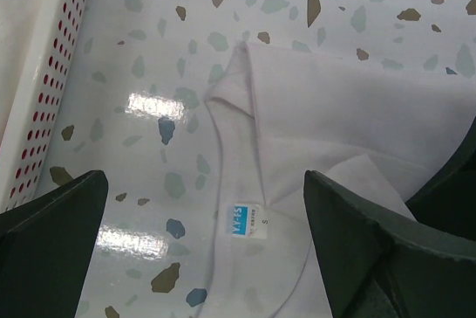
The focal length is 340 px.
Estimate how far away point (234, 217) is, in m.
0.251
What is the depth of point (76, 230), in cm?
11.6
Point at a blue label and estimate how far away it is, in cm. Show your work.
Location: (241, 211)
Edge pixels: (240, 206), (240, 234)
Size in the image = 234 − 206 = 28 px
True size ≈ 2.0 cm
Distance = focal length × true size ÷ size in the image = 340 × 2.0 ÷ 28 = 24.3 cm
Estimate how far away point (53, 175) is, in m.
0.250
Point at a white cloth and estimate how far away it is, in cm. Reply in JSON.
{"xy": [293, 113], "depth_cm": 26.0}
